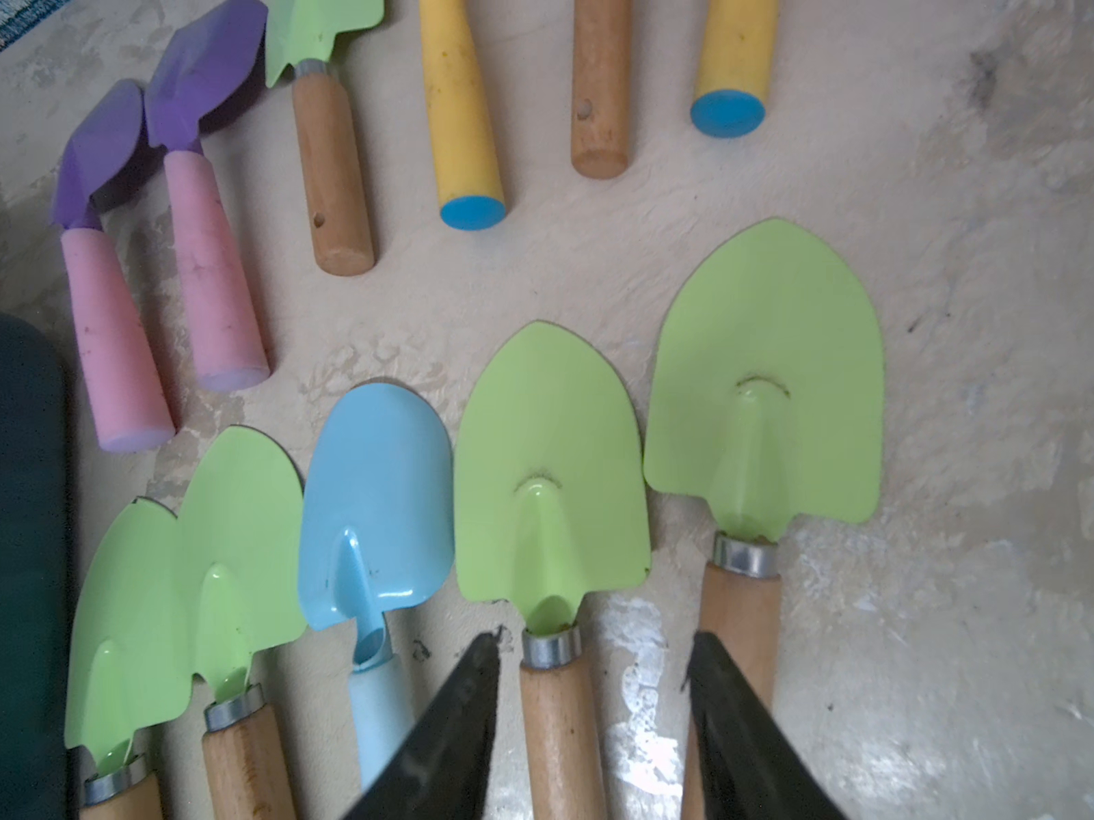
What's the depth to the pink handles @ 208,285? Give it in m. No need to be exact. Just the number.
0.20
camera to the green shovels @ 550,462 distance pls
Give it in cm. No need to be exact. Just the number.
17
